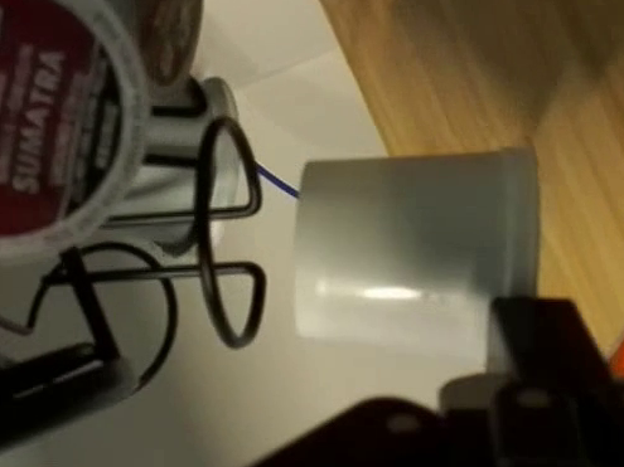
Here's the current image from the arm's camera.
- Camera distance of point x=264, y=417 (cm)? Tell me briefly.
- The camera is 90.6 cm from point x=264, y=417.
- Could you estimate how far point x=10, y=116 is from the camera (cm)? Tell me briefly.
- It's about 16.6 cm away.
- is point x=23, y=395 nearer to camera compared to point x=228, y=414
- yes
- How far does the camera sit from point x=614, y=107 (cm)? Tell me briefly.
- Point x=614, y=107 sits about 23.8 cm away.
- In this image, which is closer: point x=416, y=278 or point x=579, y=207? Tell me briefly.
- Pretty sure it's point x=416, y=278.
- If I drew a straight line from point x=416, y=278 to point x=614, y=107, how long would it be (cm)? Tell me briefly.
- Roughly 9.5 cm.
